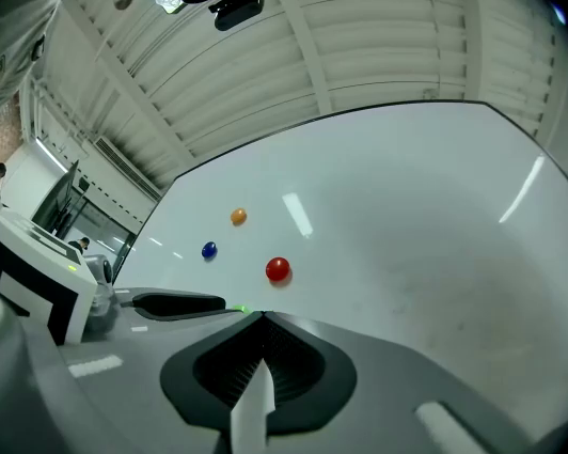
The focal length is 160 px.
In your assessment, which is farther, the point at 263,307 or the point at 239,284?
the point at 239,284

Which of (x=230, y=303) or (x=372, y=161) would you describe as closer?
(x=230, y=303)

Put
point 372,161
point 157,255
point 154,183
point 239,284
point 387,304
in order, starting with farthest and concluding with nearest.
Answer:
point 154,183 → point 157,255 → point 372,161 → point 239,284 → point 387,304

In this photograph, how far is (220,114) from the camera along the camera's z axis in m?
1.374

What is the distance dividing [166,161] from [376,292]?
8.721 ft

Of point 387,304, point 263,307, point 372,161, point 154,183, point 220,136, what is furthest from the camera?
point 154,183

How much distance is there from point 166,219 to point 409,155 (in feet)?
1.922

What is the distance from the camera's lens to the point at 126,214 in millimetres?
3089

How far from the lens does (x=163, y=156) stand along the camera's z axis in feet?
5.890

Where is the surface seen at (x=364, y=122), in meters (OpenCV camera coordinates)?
(0.184, -0.233, 0.315)

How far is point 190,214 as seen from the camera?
35.8 cm

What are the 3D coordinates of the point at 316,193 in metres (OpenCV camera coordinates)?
(0.049, -0.049, 0.240)

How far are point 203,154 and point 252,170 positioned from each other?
1853mm

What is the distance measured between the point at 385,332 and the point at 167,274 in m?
0.349

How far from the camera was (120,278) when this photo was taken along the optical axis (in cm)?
33.6

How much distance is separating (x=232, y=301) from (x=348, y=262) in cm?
14.5

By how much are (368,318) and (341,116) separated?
43.9 centimetres

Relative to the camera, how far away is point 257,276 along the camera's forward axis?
0.193m

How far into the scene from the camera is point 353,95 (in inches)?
44.87

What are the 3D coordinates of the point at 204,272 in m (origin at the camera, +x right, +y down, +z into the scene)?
(-0.123, 0.072, 0.228)

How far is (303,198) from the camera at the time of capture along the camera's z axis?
244 millimetres

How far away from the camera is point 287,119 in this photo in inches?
55.07
